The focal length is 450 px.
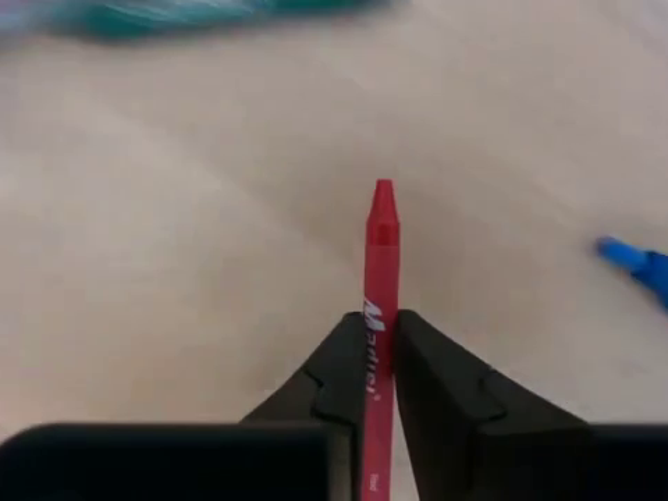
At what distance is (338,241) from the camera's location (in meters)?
0.127

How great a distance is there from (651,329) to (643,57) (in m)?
0.075

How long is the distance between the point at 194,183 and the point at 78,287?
47 millimetres

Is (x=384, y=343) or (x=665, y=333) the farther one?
(x=665, y=333)

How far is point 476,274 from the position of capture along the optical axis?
0.127m

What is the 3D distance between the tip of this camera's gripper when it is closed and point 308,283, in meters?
0.028

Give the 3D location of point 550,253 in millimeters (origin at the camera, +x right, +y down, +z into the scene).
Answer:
(61, 1, 126)

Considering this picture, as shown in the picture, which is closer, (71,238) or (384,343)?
(384,343)

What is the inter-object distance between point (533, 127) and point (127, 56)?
11.2 centimetres

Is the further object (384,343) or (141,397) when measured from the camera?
(141,397)

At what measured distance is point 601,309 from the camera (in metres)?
0.127

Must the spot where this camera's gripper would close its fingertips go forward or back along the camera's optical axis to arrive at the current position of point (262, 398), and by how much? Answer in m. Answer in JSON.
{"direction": "forward", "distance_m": 0.025}

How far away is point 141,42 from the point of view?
121mm

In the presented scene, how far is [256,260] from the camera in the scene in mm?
128

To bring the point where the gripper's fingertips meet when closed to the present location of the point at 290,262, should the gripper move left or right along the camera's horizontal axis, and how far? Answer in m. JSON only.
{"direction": "left", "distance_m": 0.023}

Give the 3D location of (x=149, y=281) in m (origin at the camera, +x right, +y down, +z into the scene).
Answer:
(-0.054, 0.009, 0.130)

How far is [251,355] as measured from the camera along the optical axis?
0.132 meters

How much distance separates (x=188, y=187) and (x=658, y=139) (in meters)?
0.129

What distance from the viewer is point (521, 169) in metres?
0.123

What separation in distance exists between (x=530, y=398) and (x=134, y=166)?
4.48 inches

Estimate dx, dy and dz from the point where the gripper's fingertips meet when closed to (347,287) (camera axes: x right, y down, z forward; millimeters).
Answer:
(-6, -8, 20)

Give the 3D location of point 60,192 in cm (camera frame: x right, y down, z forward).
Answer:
(-7.8, -1.6, 12.8)

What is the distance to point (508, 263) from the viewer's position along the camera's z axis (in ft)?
0.415

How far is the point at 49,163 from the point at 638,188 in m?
0.164

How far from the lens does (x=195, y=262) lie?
0.129m
